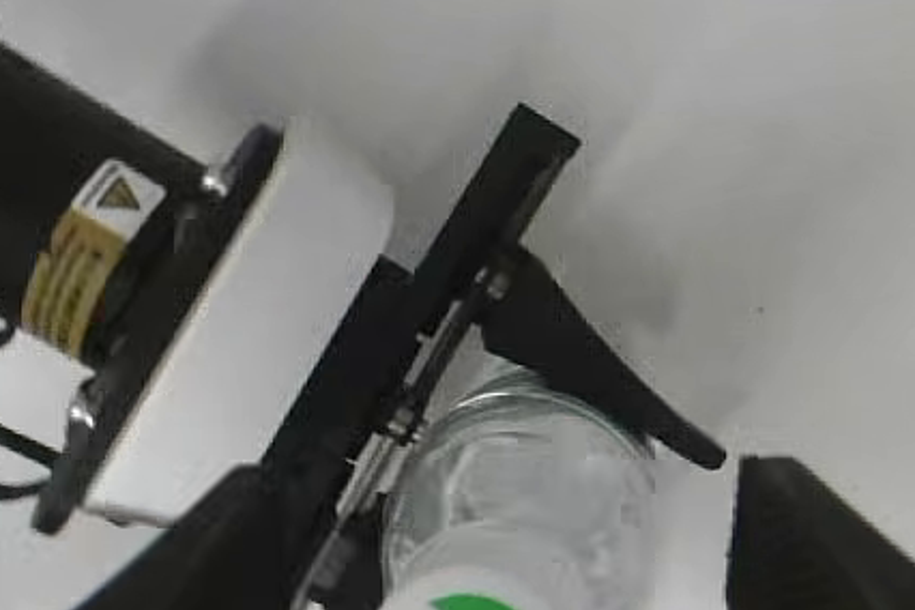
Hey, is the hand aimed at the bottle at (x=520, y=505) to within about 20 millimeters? no
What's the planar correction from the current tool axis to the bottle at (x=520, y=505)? right: 3 millimeters, down: 41 millimeters
